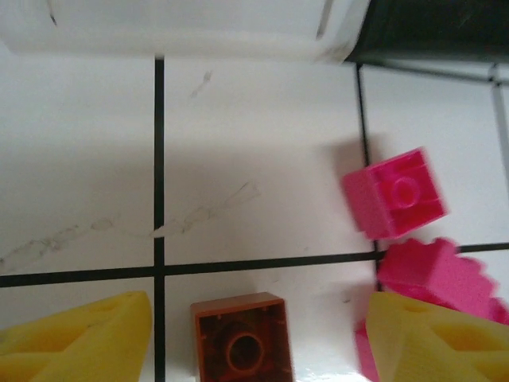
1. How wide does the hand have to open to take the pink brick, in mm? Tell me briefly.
Around 38 millimeters across.
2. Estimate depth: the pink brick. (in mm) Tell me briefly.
It's roughly 135 millimeters from the lens.
